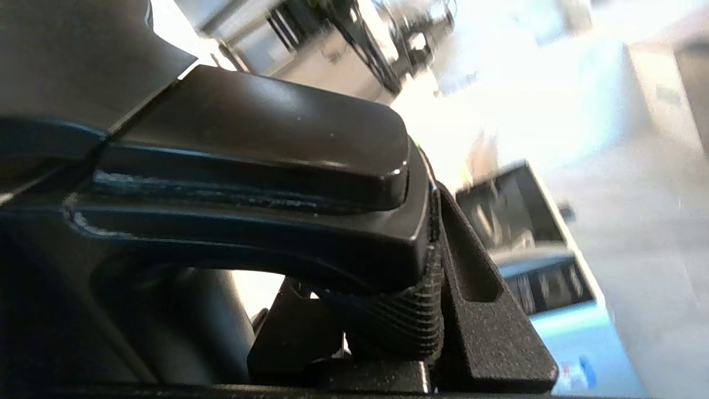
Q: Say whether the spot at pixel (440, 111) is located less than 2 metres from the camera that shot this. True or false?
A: True.
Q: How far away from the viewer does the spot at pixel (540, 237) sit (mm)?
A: 554
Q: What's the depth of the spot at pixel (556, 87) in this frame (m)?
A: 1.290
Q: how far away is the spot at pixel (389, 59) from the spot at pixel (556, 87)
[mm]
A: 626
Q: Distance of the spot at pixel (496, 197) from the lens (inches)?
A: 28.7
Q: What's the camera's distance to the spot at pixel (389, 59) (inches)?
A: 46.6
